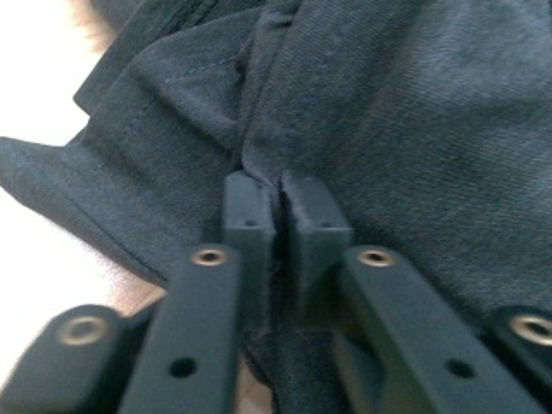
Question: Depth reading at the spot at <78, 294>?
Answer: 109 mm

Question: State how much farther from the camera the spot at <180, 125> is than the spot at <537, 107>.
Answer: 23 mm

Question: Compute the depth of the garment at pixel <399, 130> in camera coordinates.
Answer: 96 mm

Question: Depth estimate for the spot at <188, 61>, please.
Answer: 114 mm

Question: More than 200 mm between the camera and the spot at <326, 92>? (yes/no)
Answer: No

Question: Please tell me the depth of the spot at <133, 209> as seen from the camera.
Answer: 104 mm

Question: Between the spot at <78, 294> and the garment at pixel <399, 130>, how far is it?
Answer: 102 mm

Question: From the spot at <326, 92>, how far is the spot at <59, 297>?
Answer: 98 mm

